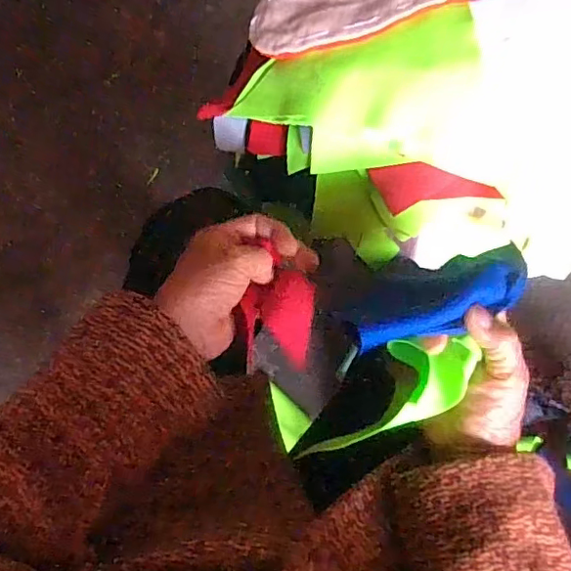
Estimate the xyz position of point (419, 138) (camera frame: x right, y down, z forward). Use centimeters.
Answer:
(9.9, -10.9, 42.5)

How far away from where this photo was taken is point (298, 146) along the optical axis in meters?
0.44

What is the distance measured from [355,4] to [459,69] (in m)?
0.09

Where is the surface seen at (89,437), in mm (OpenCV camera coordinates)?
(-109, 84, 301)

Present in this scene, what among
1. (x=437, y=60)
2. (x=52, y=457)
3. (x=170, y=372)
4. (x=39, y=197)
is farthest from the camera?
(x=39, y=197)

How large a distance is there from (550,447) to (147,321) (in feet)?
2.21

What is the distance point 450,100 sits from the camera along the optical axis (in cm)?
41.5

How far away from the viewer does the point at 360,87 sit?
423mm

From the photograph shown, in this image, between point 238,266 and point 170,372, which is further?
point 238,266

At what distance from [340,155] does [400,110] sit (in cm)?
5.3

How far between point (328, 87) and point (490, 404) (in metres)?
0.25

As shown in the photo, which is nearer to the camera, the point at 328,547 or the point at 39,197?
the point at 328,547

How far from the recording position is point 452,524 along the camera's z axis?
342 millimetres

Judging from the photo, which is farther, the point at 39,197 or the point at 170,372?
the point at 39,197

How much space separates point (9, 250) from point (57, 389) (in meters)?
0.64

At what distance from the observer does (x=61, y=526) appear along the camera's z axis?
28.4 centimetres

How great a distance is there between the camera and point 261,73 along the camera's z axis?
17.89 inches

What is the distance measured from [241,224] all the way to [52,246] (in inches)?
23.95

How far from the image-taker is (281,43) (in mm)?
441

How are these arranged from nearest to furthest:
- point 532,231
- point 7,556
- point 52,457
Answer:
point 7,556
point 52,457
point 532,231

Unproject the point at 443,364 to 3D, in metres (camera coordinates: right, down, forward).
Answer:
(0.102, 0.051, 0.368)

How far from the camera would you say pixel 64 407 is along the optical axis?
0.30 meters

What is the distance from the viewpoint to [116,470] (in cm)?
30.5
